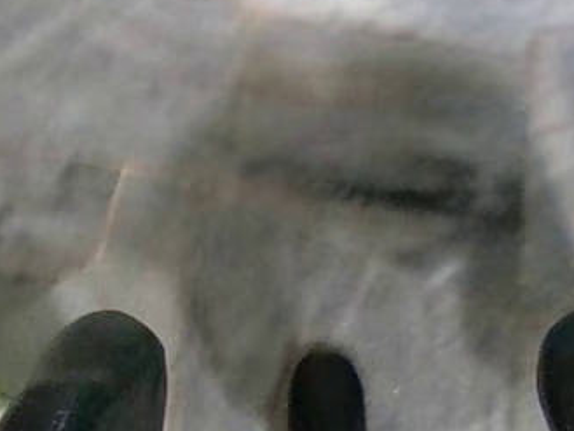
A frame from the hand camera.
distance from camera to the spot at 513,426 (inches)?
approximately 24.3 in

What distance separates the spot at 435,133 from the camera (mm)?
approximately 660 mm

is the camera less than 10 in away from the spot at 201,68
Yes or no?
no

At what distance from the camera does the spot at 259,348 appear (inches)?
approximately 25.0 in

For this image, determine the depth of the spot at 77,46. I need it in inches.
approximately 27.0 in

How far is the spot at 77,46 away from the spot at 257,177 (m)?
approximately 0.209 m

